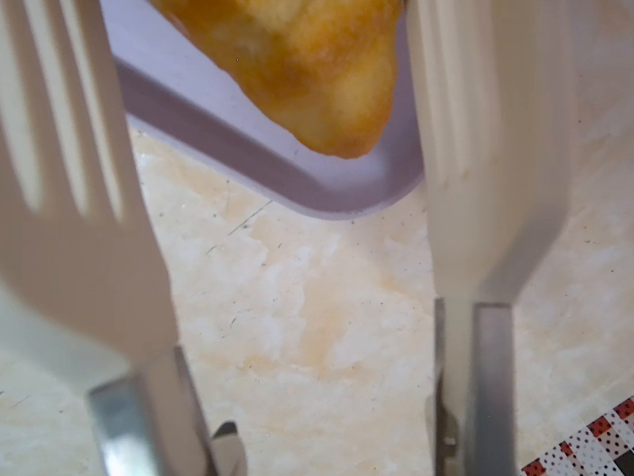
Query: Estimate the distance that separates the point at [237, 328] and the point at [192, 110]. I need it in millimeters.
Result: ~93 millimeters
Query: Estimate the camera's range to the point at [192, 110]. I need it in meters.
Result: ~0.115 meters
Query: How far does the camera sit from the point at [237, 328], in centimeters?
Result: ~17.3 centimeters
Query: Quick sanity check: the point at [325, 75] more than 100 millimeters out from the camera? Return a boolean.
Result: false
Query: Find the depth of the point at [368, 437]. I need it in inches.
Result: ~9.9 inches
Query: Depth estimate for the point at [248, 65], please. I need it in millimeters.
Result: ~76 millimeters
